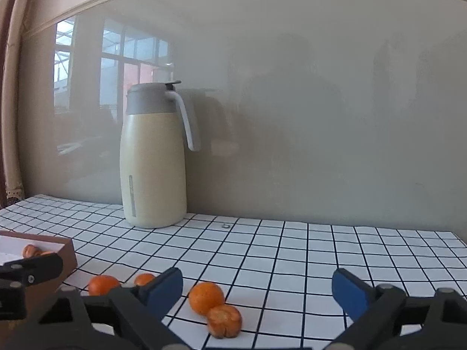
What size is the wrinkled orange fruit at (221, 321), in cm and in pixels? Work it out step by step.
Real size ~ 3.6 cm
Edges: (206, 322), (242, 320)
Apparent size = sqrt((242 - 206)**2 + (322 - 320)**2) = 36 px
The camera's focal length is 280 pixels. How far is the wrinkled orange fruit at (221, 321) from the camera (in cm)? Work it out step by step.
Depth = focal length * real size / apparent size = 280 * 3.6 / 36 = 28.0 cm
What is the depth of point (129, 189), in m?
0.484
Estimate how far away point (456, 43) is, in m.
0.407
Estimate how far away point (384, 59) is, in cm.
45.6
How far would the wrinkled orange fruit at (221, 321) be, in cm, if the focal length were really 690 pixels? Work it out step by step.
Depth = focal length * real size / apparent size = 690 * 3.6 / 36 = 69.0 cm
